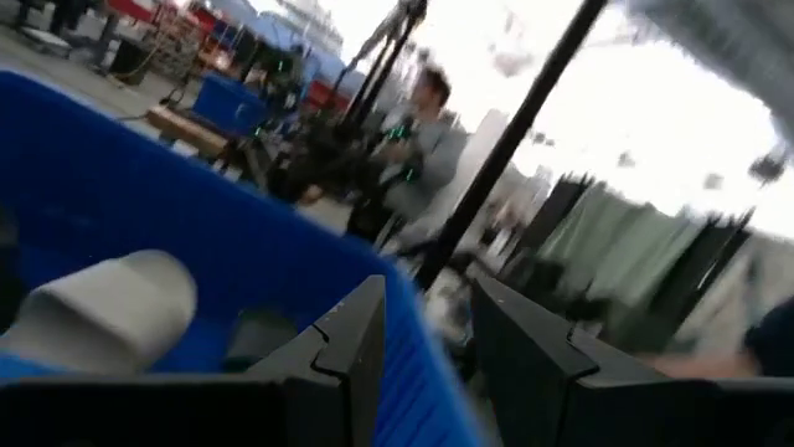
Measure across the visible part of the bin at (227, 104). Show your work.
True span ≈ 33.6 cm
Opposite edges: (200, 90), (261, 121)
Span in the image = sqrt((261 - 200)^2 + (121 - 90)^2) = 68 px
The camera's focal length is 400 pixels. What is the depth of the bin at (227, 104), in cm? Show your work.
Distance = focal length * true span / span in the image = 400 * 33.6 / 68 = 197.6 cm
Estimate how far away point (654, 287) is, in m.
2.299
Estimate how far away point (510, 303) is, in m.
0.086
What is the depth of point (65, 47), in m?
4.497
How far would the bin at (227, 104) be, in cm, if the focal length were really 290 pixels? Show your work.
Distance = focal length * true span / span in the image = 290 * 33.6 / 68 = 143.3 cm
